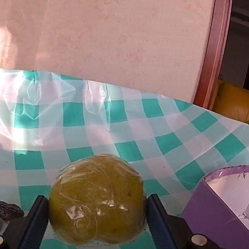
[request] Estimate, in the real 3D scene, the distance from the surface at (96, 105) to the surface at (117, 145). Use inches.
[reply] Approximately 4.3 inches.
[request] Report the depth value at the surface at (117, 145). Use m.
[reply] Approximately 0.499 meters.
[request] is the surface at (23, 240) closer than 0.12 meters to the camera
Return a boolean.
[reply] True
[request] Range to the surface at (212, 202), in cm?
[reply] Approximately 20.1 centimeters.
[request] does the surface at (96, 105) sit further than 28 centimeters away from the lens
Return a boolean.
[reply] True
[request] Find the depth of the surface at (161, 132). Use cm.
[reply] Approximately 55.8 centimeters.
